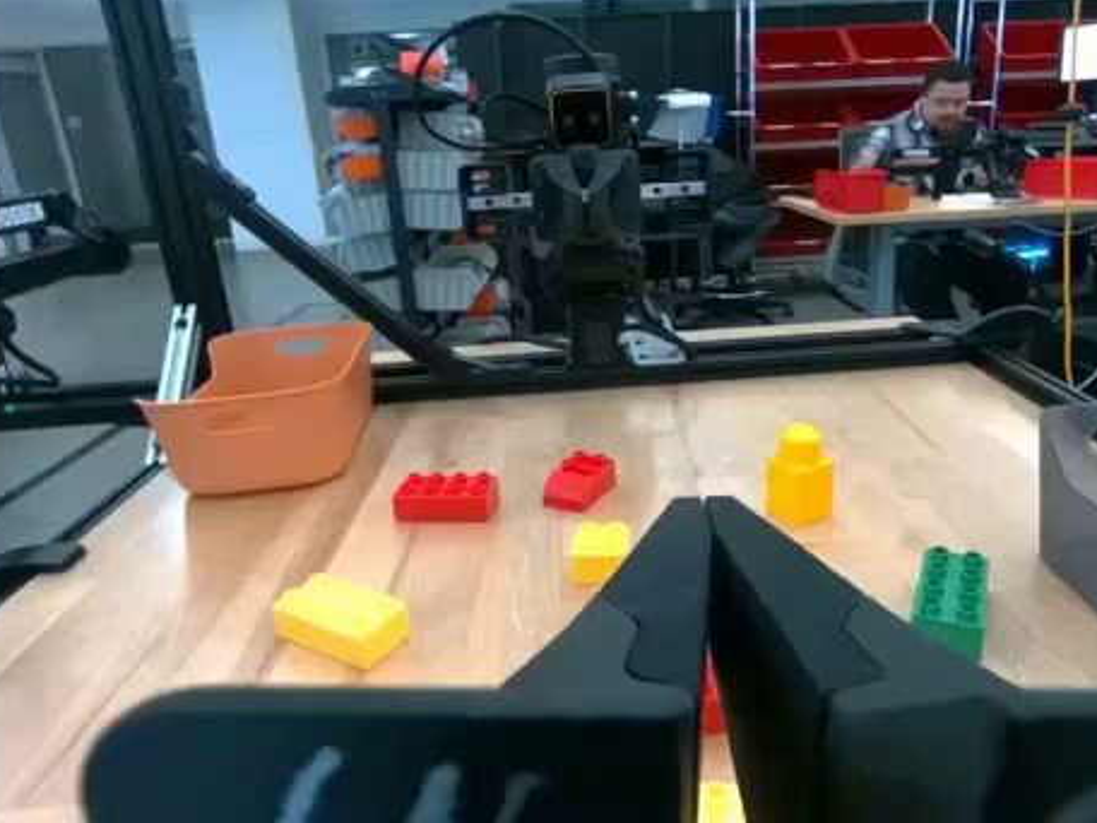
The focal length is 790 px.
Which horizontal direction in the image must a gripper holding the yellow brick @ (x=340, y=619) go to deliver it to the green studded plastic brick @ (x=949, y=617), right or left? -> right
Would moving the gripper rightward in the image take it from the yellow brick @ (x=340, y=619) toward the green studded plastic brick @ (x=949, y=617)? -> yes
